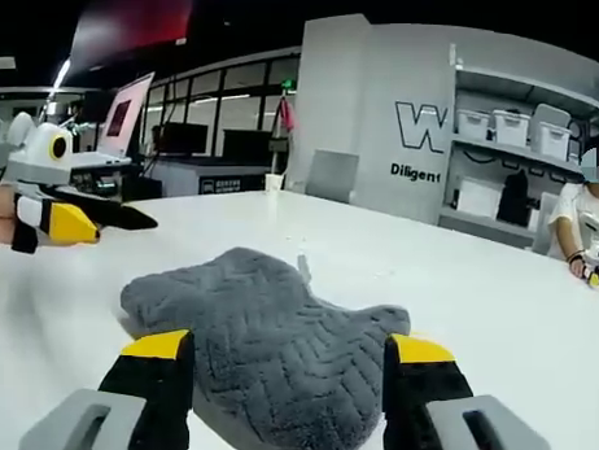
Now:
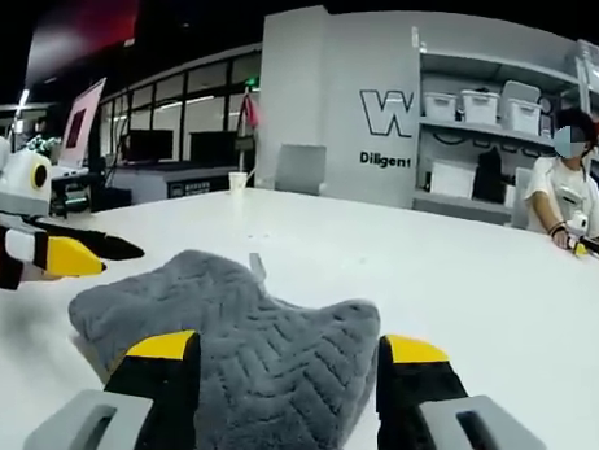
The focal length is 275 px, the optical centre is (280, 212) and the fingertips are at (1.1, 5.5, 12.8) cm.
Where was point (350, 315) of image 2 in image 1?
[386, 317]
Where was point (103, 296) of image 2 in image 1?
[158, 284]
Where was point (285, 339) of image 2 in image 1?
[330, 333]
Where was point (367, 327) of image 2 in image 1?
[401, 328]
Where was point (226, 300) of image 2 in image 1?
[279, 296]
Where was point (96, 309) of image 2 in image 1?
[153, 295]
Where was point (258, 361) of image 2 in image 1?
[310, 349]
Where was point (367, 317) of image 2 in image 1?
[401, 320]
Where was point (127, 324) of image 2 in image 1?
[186, 312]
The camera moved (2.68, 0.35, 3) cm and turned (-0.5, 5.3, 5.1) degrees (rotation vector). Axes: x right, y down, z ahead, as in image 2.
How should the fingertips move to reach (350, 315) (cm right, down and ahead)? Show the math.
Match in image 1: (386, 317)
Lens distortion: too large to triangulate
Depth by eye ~ 19.3 cm
Right of the camera ~ 5.3 cm
Down from the camera ~ 7.9 cm
Offset = (right, down, depth) - fingertips = (5.3, 7.9, 19.3) - (1.1, 5.5, 12.8) = (4.2, 2.4, 6.5) cm
Between the fingers? no
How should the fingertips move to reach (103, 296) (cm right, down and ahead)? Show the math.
Match in image 1: (158, 284)
Lens distortion: too large to triangulate
Depth by eye ~ 20.4 cm
Right of the camera ~ -16.2 cm
Down from the camera ~ 7.7 cm
Offset = (right, down, depth) - fingertips = (-16.2, 7.7, 20.4) - (1.1, 5.5, 12.8) = (-17.3, 2.2, 7.6) cm
Between the fingers? no
